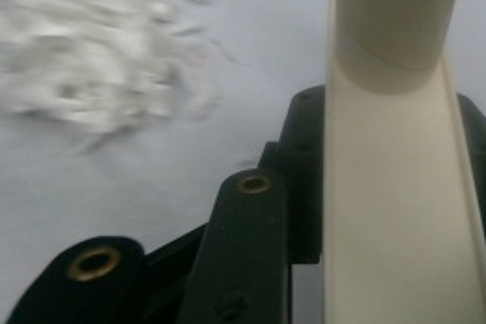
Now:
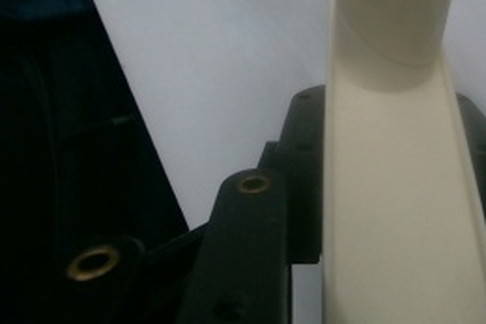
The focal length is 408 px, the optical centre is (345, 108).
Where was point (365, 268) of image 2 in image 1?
moved
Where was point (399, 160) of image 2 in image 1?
moved
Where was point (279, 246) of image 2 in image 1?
on the gripper
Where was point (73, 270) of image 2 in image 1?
on the gripper
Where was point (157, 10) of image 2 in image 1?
out of view
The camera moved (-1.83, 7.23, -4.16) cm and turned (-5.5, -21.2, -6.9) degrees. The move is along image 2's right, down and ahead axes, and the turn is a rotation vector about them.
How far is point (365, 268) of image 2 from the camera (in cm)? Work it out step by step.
Same point in image 1: it moved, so can't triangulate
Estimated depth ≈ 6.8 cm
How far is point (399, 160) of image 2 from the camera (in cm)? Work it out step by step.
Same point in image 1: it moved, so can't triangulate
Estimated depth ≈ 8.0 cm
